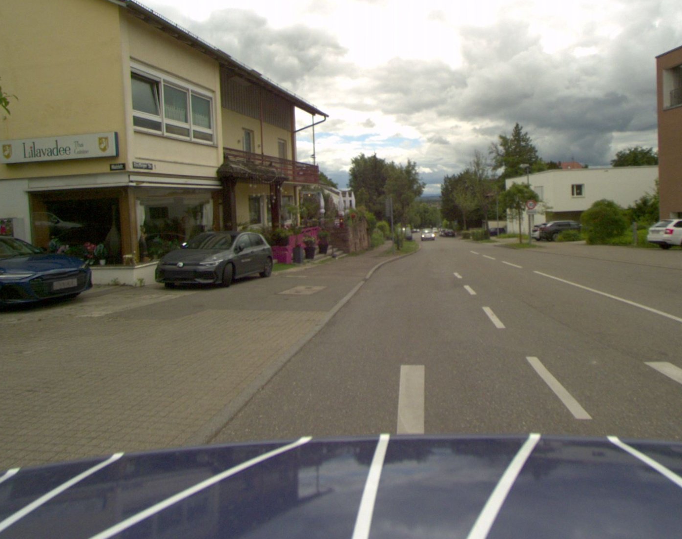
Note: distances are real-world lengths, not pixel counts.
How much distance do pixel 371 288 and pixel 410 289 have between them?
1258 mm

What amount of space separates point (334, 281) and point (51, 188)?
7.92m

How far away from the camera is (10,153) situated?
39.9ft

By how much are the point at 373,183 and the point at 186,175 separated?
2309 inches

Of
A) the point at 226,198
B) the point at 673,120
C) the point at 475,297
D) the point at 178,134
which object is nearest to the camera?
the point at 475,297

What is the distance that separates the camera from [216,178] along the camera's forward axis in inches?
600

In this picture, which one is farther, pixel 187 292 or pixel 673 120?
pixel 673 120

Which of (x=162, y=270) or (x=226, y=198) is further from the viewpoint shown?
(x=226, y=198)

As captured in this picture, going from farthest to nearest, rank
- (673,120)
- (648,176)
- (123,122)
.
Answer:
(648,176) → (673,120) → (123,122)

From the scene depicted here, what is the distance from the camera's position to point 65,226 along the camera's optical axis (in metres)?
15.9

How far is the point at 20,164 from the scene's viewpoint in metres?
12.2

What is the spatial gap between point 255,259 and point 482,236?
35677 millimetres

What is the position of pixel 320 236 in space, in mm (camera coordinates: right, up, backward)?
(-934, 1758, -23192)

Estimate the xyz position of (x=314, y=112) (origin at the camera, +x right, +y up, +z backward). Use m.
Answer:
(-1.37, 8.45, -23.22)

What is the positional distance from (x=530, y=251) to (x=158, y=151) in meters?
20.1

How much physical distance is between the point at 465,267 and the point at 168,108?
12.2m

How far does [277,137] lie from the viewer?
23.2m

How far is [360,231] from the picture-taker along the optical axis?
3085cm

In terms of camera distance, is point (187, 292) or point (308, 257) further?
point (308, 257)

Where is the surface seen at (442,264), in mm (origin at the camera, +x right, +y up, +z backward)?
(4380, 246, -18637)

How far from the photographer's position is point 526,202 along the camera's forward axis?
28.2 m

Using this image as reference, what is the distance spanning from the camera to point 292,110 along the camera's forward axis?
2500 cm

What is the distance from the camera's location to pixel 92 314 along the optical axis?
31.1ft
